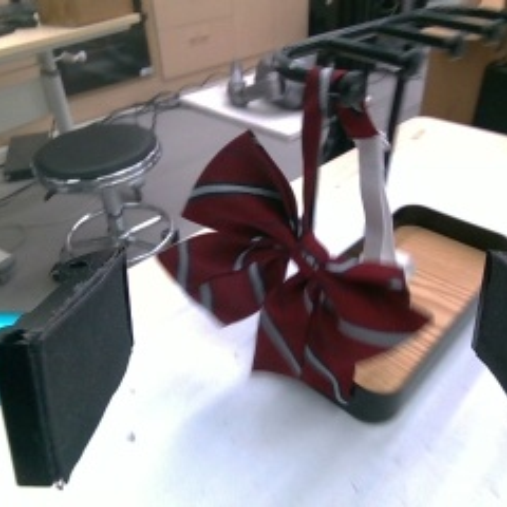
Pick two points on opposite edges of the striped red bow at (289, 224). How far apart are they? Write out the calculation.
True span: about 12.7 cm
Opposite edges: (222, 148), (394, 343)
Apparent span = sqrt((394 - 222)^2 + (343 - 148)^2) = 260 px
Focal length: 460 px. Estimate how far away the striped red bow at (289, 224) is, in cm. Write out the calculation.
Distance from the camera = focal length * true span / apparent span = 460 * 12.7 / 260 = 22.5 cm
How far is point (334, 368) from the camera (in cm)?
25.0
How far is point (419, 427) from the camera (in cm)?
26.4
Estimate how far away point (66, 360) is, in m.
0.071
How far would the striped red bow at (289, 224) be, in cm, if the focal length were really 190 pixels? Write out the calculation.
Distance from the camera = focal length * true span / apparent span = 190 * 12.7 / 260 = 9.3 cm
